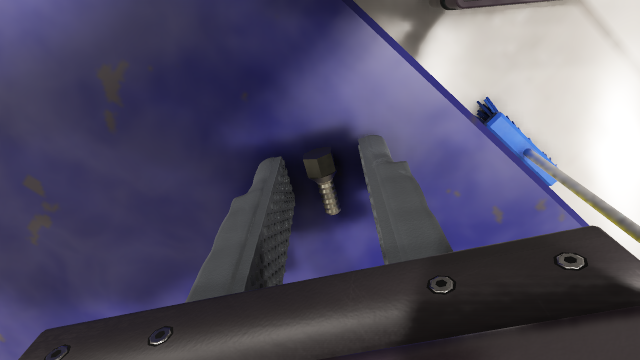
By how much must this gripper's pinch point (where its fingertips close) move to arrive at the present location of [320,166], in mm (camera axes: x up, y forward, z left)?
(1, -15, 2)

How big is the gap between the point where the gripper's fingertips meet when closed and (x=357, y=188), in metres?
0.02

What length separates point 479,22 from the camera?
3.145 ft

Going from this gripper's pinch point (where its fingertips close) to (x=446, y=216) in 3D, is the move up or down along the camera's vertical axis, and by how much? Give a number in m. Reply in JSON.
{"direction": "down", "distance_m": 0.022}

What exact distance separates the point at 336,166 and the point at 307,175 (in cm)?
1.4

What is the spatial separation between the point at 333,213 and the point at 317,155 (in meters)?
0.03

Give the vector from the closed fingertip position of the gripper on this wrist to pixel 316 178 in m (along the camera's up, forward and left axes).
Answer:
(-0.004, -0.012, 0.004)

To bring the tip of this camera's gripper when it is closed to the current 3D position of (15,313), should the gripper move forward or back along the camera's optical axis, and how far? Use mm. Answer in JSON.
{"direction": "forward", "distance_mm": 39}

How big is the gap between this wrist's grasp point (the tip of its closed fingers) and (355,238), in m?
0.04

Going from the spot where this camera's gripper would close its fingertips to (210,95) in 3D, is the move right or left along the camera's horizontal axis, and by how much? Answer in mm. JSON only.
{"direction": "left", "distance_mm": 50}

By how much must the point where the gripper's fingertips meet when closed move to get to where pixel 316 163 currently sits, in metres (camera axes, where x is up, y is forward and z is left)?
(0.003, -0.015, 0.004)

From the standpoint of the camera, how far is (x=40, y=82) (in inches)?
6.76

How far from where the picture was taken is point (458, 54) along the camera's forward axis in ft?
3.25

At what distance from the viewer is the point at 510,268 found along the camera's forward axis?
6.6 cm

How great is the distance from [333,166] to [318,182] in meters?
0.01

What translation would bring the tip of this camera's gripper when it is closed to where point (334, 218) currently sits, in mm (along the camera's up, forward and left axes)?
(-23, 12, -5)

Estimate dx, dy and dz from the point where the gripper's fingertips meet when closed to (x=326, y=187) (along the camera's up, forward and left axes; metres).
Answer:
(-0.008, -0.007, 0.000)

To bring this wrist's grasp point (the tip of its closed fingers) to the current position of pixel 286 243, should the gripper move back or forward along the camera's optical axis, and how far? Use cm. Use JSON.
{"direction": "back", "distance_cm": 3.5}

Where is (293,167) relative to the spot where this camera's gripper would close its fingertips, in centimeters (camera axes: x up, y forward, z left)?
(0.1, 0.1, 1.5)

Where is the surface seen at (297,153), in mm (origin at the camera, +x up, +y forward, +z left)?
(12, 184, 10)
